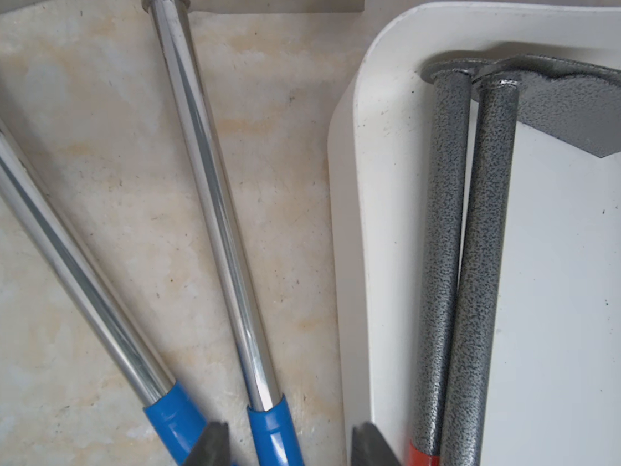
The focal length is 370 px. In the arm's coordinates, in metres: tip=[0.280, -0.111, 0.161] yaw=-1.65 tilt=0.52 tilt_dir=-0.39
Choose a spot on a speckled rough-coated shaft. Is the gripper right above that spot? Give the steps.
Speckled rough-coated shaft: pixel (498, 109)
Where the gripper would land: (237, 310)
Offset right in the image ≈ 0.156 m
Offset up in the image ≈ 0.113 m
Image right, in the arm's axes = (cos(yaw), sin(yaw)) = (cos(-1.65), sin(-1.65)) = (-0.079, -0.997)
Image up, in the arm's axes = (-sin(yaw), cos(yaw)) = (0.997, -0.079)
Move = offset right * image right + offset up * image up = 0.156 * (-0.079, -0.997) + 0.113 * (0.997, -0.079) = (0.100, -0.164) m
New position = tip + move = (0.280, -0.111) + (0.100, -0.164) = (0.380, -0.275) m
Length of the move = sqrt(0.100^2 + (-0.164)^2) = 0.192 m
Lined up (within 0.02 m)? 0.192 >= 0.02, so no
